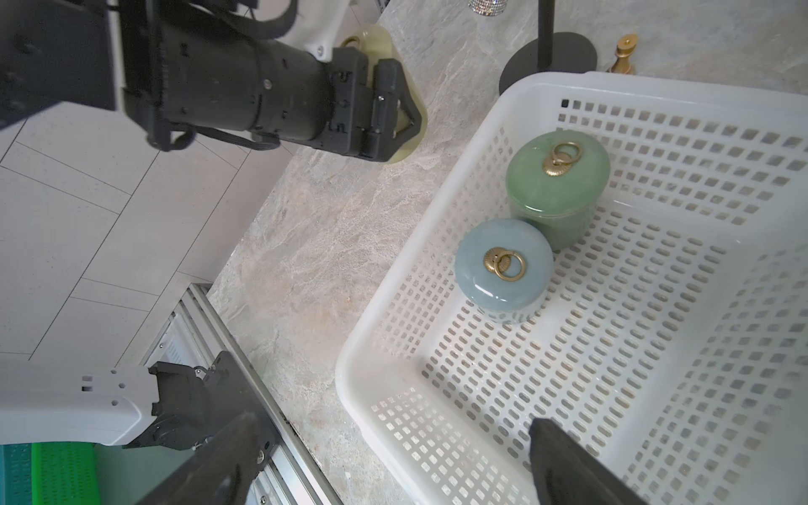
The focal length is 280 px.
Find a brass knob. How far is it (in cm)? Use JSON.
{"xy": [627, 44], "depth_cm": 30.3}
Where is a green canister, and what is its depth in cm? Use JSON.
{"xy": [559, 171], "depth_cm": 24.1}
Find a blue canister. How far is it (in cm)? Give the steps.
Location: (503, 260)
Edge pixels: (456, 254), (547, 283)
Size in the image = √((547 − 456)² + (283 − 254)²) = 96 px
Real size ≈ 8.2 cm
Depth = focal length × real size / size in the image = 280 × 8.2 / 96 = 23.9 cm
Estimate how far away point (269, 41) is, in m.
0.18
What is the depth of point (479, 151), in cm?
28.0
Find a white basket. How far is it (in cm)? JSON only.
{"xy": [660, 353], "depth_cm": 25.0}
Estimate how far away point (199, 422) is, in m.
0.37
